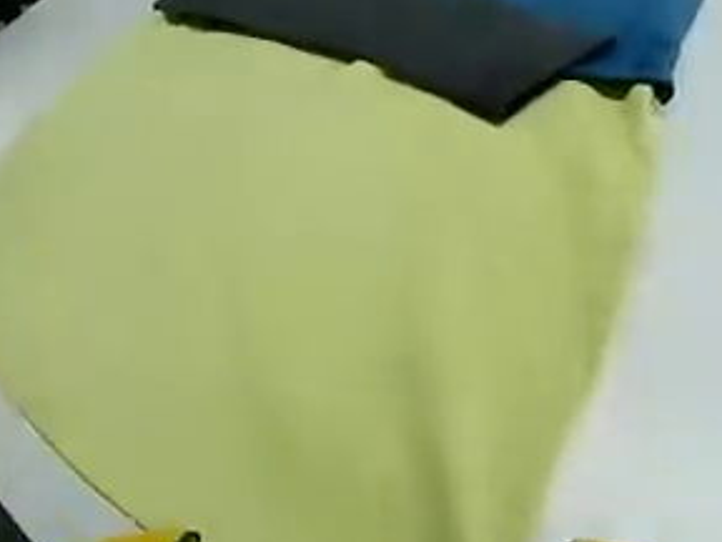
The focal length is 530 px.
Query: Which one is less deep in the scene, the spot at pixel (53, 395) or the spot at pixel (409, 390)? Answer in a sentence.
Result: The spot at pixel (409, 390) is closer.
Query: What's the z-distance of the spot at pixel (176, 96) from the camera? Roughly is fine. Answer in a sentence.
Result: Its depth is about 27 cm.
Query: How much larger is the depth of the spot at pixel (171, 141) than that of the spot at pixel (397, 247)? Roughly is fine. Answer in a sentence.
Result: That's about 6 cm.
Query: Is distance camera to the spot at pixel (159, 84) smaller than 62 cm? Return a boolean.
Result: True
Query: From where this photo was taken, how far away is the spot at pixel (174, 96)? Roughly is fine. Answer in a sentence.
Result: The depth is 27 cm.
